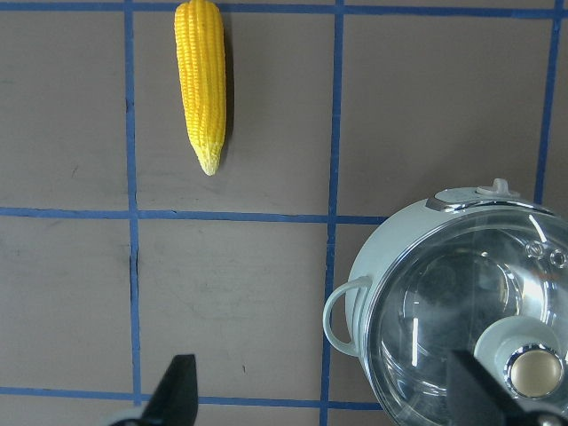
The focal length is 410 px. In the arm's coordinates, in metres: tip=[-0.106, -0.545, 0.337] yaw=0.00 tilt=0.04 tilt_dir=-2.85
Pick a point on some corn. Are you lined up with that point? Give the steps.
Corn: pixel (198, 24)
Where the gripper would land: (306, 229)
Gap right in the image: about -0.113 m
Gap up in the image: about 0.223 m
Image right, in the arm's axes = (cos(yaw), sin(yaw)) = (cos(0.00), sin(0.00)) = (1.000, 0.000)
Image up, in the arm's axes = (-sin(yaw), cos(yaw)) = (0.000, 1.000)
Move = gap right * image right + gap up * image up = -0.113 * (1.000, 0.000) + 0.223 * (0.000, 1.000) = (-0.113, 0.223) m
Target = tip + move = (-0.106, -0.545) + (-0.113, 0.223) = (-0.219, -0.322) m
Distance to move = sqrt((-0.113)^2 + 0.223^2) = 0.250 m
Lined up (within 0.02 m)? 0.250 >= 0.02, so no
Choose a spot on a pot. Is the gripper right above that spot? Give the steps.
Pot: pixel (464, 270)
Where the gripper would land: (306, 229)
Gap right in the image: about 0.167 m
Gap up in the image: about -0.035 m
Image right, in the arm's axes = (cos(yaw), sin(yaw)) = (cos(0.00), sin(0.00)) = (1.000, 0.000)
Image up, in the arm's axes = (-sin(yaw), cos(yaw)) = (0.000, 1.000)
Move = gap right * image right + gap up * image up = 0.167 * (1.000, 0.000) + (-0.035) * (0.000, 1.000) = (0.167, -0.035) m
Target = tip + move = (-0.106, -0.545) + (0.167, -0.035) = (0.061, -0.580) m
Distance to move = sqrt(0.167^2 + (-0.035)^2) = 0.171 m
Lined up (within 0.02 m)? 0.171 >= 0.02, so no
